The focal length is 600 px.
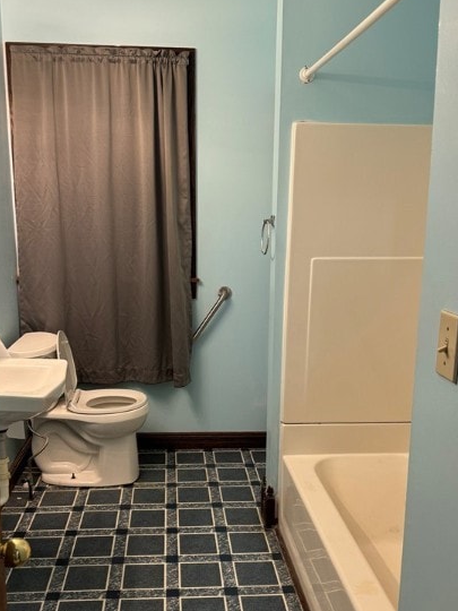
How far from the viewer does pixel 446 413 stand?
995mm

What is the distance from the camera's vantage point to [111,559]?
7.99 ft

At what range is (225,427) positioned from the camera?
3.59 metres

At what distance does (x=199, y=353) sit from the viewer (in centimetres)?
350

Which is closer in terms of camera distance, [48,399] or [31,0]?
[48,399]

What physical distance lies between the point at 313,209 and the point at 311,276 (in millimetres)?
270

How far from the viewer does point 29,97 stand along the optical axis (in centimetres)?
315

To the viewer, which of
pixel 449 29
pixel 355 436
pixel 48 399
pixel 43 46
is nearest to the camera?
pixel 449 29

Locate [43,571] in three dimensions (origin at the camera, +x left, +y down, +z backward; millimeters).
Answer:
(745, 1071, -2345)

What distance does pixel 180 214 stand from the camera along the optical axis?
3.31 m

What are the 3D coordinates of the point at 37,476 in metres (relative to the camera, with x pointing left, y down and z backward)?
(1.04, 0.93, -3.19)

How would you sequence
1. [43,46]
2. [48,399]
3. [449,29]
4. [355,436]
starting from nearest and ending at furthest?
[449,29] < [48,399] < [355,436] < [43,46]

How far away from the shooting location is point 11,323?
322cm

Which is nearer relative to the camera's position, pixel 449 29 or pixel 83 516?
pixel 449 29

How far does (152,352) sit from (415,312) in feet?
4.94

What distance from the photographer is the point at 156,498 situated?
2971 mm

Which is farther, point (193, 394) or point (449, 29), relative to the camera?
point (193, 394)

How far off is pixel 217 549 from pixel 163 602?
408 millimetres

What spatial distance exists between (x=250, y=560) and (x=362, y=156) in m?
1.72

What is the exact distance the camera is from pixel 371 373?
8.40 feet

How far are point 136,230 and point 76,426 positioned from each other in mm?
1095

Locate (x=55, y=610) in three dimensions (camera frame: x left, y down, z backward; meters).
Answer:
(0.63, 1.11, -2.11)

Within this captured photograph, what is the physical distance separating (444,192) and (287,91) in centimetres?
157
